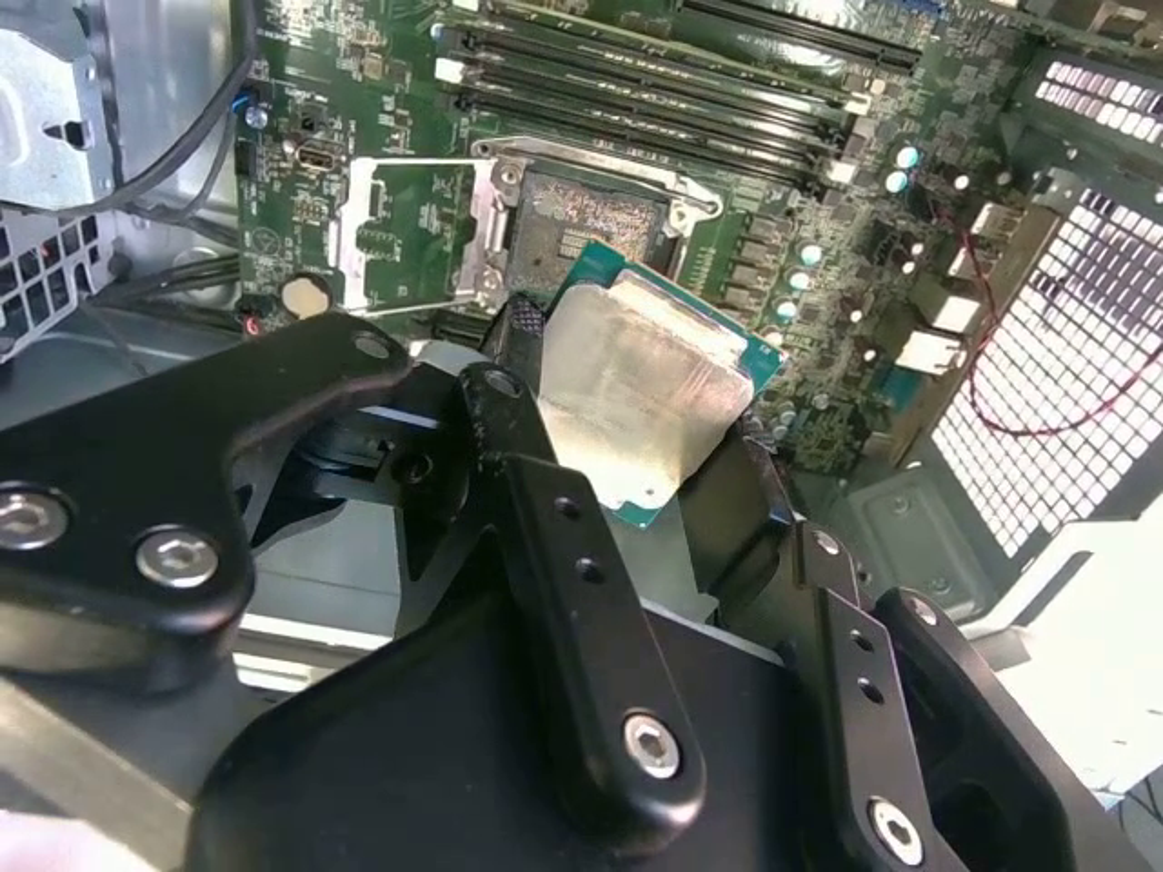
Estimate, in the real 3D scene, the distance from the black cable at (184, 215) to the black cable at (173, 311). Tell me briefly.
I get 5.1 cm.
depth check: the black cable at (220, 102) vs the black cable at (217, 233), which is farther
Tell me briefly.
My answer is the black cable at (217, 233).
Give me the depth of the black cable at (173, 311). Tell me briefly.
Close to 33.9 cm.
